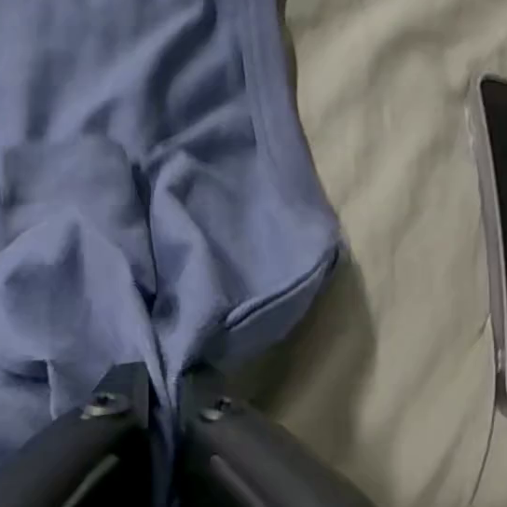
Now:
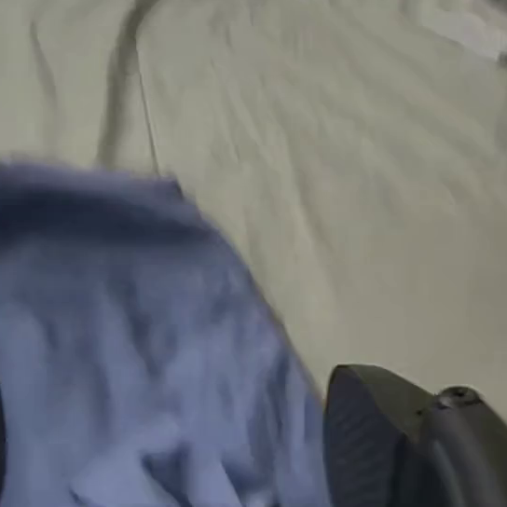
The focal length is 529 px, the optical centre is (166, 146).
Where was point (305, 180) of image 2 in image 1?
out of view
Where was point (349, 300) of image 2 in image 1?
out of view
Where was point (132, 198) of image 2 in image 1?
out of view
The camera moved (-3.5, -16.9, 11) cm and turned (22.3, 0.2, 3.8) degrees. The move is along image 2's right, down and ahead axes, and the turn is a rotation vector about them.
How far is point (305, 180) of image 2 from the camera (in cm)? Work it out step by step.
In image 1: out of view, so can't triangulate
Depth by eye: about 39.9 cm
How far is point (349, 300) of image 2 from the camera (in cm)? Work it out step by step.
In image 1: out of view, so can't triangulate
Depth by eye: about 30.5 cm
